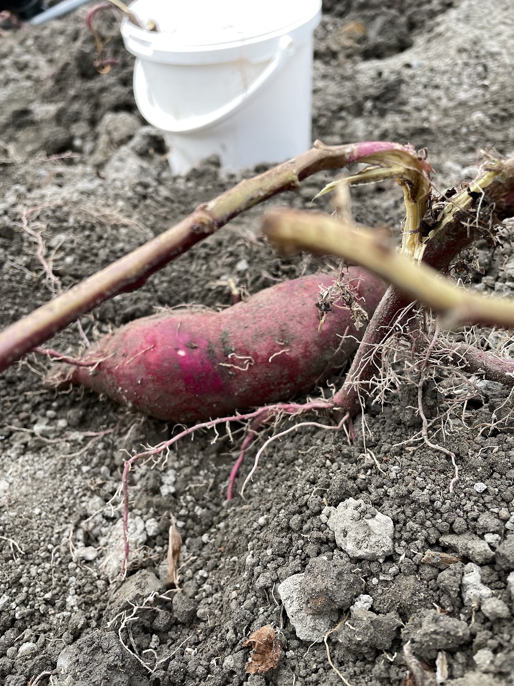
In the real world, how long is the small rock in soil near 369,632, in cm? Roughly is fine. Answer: Roughly 3 centimetres at its longest.
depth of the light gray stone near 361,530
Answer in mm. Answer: Estimated at 366 millimetres.
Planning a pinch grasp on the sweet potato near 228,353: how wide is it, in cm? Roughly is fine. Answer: About 5 centimetres, judging by the image.
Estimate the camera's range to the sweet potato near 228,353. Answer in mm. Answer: About 446 millimetres.
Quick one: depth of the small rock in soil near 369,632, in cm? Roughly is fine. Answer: About 34 centimetres.
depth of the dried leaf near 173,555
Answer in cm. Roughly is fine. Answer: I'd estimate 42 centimetres.
